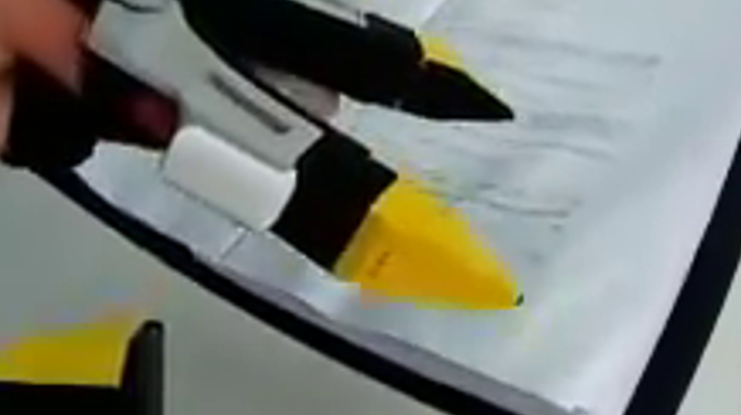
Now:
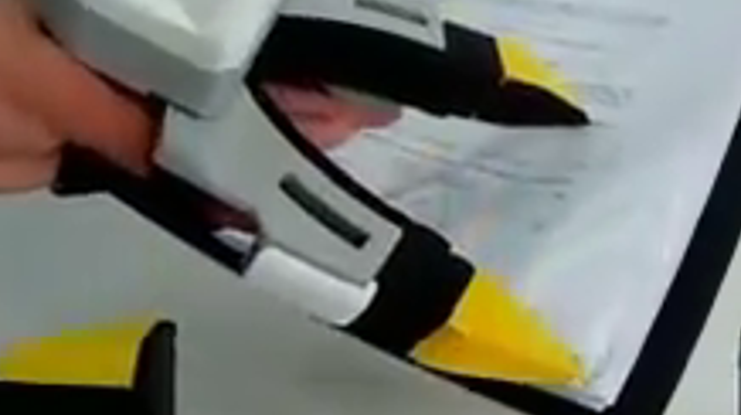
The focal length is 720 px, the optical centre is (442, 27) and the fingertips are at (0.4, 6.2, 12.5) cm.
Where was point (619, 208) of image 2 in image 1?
[616, 241]
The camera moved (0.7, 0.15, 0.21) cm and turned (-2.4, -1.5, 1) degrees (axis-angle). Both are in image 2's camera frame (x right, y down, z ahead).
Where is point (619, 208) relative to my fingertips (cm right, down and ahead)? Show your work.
Match in image 1: (616, 241)
Lens distortion: too large to triangulate
Estimated depth ~ 23.2 cm
Right of the camera ~ 5.9 cm
Down from the camera ~ 6.1 cm
From the fingertips = (right, down, depth) - fingertips = (5.9, 6.1, 23.2) - (0.4, 6.2, 12.5) = (5.5, -0.1, 10.7) cm
Between the fingers? no
